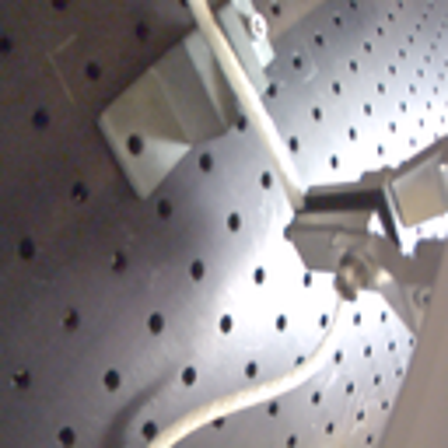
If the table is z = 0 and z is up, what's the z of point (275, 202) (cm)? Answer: 0.0cm.
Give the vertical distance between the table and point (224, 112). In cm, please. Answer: 2.9cm.
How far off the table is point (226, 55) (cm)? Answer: 3.6cm.
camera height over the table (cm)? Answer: 13.3cm.
